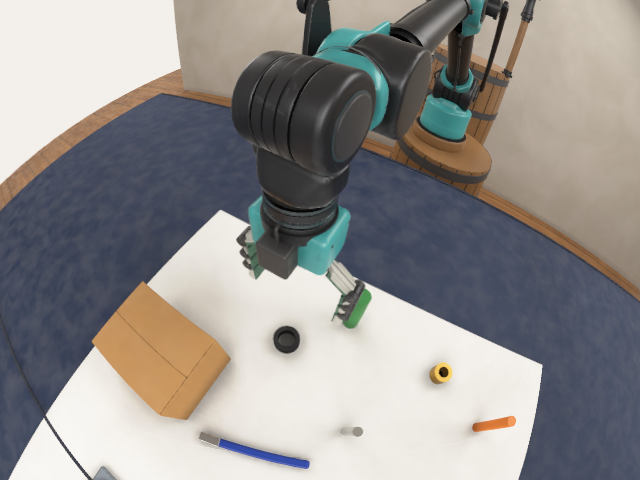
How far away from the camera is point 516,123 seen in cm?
149.8

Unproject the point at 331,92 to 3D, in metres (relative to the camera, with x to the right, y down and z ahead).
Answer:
(0.006, -0.074, 0.126)

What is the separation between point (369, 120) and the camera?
0.555 feet

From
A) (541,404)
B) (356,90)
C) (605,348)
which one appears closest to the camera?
(356,90)

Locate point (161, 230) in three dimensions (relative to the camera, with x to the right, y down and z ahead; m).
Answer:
(-0.331, -0.020, 0.515)

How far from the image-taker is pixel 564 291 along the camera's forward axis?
0.497m

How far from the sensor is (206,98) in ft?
8.604

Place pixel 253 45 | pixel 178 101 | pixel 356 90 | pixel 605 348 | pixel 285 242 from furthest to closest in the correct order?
pixel 253 45 > pixel 178 101 > pixel 605 348 > pixel 285 242 > pixel 356 90

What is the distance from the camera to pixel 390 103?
189mm

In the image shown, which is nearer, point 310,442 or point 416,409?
point 310,442

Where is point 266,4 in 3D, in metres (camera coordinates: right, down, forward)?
(-0.448, -1.970, 1.702)

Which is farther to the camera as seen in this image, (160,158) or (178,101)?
(178,101)

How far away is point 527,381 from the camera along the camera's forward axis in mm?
363

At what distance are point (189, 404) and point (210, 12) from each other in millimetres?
3072

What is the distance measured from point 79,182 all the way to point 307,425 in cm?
86.3

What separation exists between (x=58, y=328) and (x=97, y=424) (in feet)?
0.693

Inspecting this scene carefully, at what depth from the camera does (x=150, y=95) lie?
2749 mm

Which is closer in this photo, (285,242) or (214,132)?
(285,242)

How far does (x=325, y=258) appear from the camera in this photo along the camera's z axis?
234mm

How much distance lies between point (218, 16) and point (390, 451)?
313.0 centimetres

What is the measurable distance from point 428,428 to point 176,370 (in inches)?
14.06

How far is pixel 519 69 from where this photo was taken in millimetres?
1238

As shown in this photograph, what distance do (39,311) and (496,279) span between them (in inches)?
38.52
